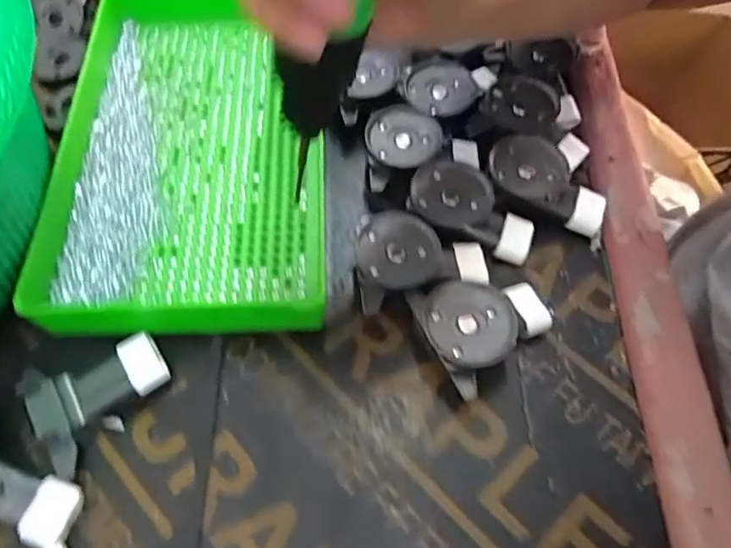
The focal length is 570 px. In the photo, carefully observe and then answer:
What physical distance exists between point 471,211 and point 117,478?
0.220 metres

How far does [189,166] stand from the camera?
0.333 metres

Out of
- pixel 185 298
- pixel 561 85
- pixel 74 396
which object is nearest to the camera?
pixel 74 396

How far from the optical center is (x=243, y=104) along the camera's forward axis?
35.6 cm

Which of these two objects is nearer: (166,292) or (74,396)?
(74,396)

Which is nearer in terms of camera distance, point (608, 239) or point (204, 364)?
point (204, 364)

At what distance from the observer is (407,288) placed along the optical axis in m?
0.283

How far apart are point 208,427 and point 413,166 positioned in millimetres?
174

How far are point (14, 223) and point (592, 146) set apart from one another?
1.040 feet

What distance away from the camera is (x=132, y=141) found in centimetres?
33.7

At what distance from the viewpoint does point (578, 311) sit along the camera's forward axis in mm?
305

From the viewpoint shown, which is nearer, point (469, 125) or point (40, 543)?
point (40, 543)

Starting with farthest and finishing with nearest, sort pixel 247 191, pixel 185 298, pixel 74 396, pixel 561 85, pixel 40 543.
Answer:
1. pixel 561 85
2. pixel 247 191
3. pixel 185 298
4. pixel 74 396
5. pixel 40 543

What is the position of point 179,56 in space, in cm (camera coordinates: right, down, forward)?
(-12.7, -14.8, 38.1)

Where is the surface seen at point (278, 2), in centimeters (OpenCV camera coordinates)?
(-2.5, -7.7, 16.0)

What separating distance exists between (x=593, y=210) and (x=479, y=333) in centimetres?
10.8

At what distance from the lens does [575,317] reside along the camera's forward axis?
0.988 feet

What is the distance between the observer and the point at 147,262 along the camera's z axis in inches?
11.80

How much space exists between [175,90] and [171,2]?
0.218 feet

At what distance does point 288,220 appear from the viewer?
31.5cm

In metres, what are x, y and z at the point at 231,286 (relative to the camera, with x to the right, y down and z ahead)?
(-0.071, 0.007, 0.297)

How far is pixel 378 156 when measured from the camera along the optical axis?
325 mm

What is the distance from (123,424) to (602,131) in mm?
317
